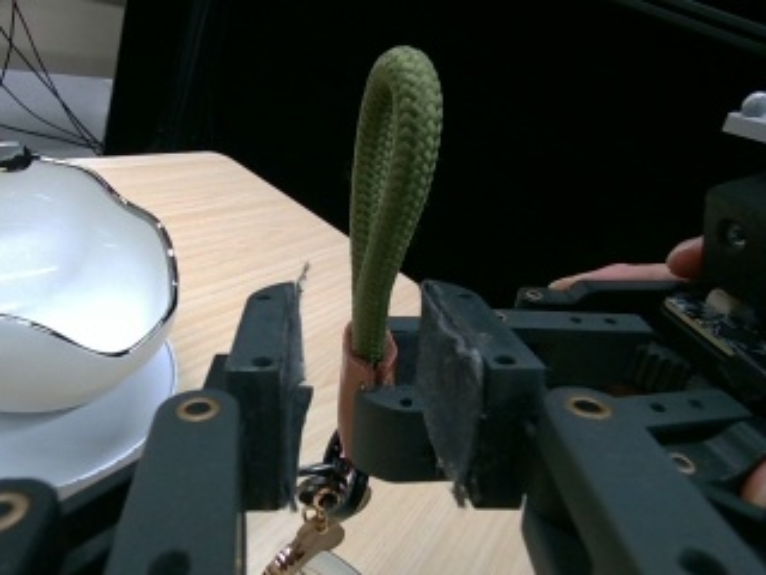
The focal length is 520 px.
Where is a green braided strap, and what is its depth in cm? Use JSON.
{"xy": [400, 106], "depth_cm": 9.0}
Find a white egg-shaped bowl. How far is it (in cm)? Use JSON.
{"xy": [17, 267], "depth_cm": 27.7}
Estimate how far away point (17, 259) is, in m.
0.28
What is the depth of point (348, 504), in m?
0.15
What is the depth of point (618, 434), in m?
0.06
